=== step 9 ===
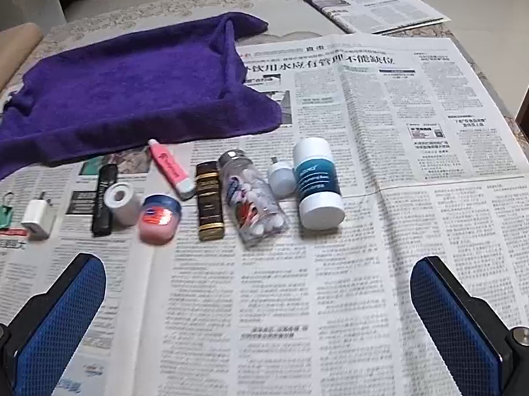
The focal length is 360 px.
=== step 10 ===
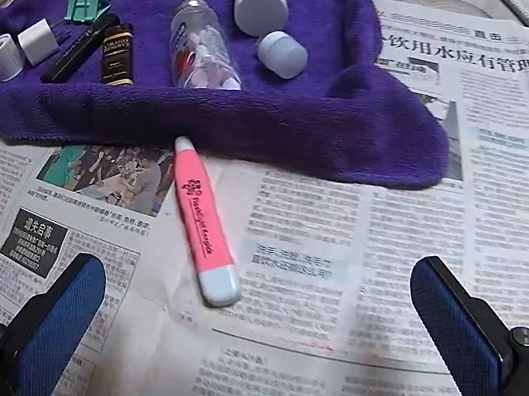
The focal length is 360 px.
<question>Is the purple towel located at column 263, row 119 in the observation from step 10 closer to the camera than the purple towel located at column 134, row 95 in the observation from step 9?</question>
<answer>yes</answer>
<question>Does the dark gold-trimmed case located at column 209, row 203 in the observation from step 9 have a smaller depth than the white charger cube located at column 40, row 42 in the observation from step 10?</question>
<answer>no</answer>
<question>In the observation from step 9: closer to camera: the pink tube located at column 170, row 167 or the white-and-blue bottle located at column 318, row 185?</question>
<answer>white-and-blue bottle</answer>
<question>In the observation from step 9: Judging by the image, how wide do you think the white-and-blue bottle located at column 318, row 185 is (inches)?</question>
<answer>1.4</answer>
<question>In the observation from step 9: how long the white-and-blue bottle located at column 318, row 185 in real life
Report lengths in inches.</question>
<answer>3.2</answer>
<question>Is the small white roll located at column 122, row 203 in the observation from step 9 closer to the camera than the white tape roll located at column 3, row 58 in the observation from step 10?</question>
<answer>no</answer>
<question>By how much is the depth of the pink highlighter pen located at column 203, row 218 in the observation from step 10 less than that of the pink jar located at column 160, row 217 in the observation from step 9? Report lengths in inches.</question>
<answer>5.5</answer>
